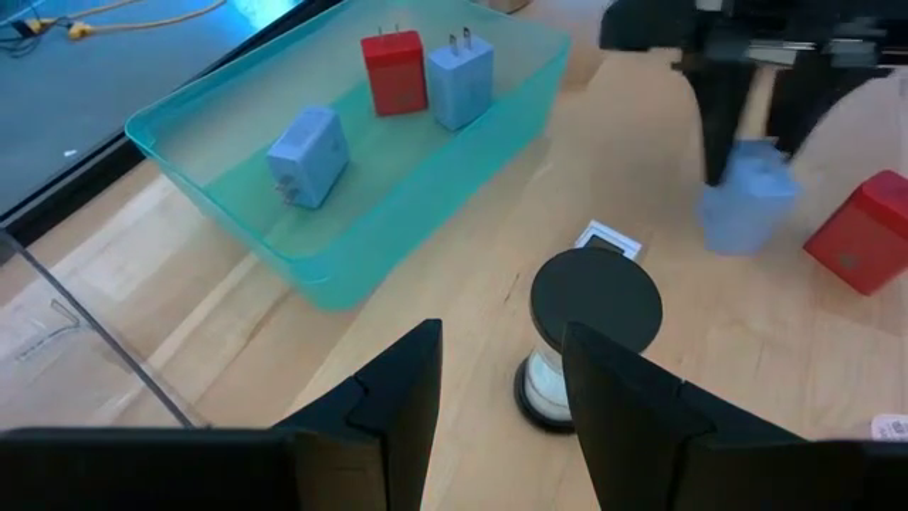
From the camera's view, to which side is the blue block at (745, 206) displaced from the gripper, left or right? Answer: right
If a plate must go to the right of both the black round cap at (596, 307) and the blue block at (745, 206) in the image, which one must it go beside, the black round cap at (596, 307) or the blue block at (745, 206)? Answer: the blue block
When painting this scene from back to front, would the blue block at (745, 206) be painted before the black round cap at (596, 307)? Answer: yes
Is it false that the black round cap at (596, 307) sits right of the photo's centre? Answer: no
